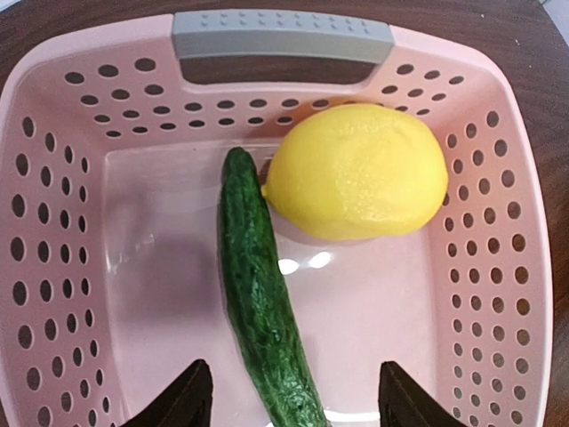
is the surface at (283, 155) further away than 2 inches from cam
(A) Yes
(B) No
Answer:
(A) Yes
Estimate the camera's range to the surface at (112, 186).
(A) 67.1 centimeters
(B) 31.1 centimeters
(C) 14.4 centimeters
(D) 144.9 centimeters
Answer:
(C) 14.4 centimeters
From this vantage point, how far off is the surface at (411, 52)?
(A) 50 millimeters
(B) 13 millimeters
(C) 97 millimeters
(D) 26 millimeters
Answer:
(C) 97 millimeters
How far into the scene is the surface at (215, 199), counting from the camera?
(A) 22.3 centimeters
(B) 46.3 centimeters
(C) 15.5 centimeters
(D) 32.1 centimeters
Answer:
(C) 15.5 centimeters
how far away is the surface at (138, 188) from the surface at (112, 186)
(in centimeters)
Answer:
1.6 centimeters
